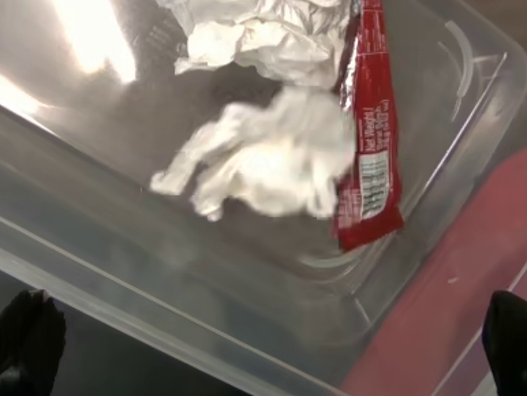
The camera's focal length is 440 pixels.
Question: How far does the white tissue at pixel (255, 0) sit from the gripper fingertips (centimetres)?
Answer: 12.5 cm

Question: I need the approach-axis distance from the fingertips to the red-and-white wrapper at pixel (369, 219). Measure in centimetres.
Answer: 11.3 cm

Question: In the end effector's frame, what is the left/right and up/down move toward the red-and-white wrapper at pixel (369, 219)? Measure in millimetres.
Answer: Right: 48 mm; down: 51 mm

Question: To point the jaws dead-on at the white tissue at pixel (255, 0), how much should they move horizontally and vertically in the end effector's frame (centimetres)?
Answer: Left: 0.6 cm; up: 5.1 cm

